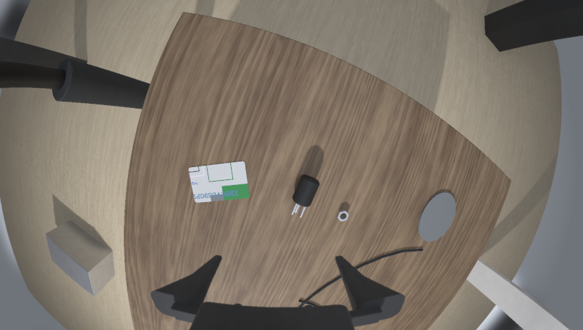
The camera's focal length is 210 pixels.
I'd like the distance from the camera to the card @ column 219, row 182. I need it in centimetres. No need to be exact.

Approximately 29 cm.

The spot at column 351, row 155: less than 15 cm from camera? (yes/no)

no

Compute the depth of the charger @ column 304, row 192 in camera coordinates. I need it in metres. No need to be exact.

Somewhere near 0.27 m.

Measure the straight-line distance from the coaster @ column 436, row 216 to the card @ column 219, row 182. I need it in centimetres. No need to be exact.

Around 39 cm, point to point.

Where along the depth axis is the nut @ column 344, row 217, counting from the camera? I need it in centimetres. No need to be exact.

It's roughly 31 cm from the lens.

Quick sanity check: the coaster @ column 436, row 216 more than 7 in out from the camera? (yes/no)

yes

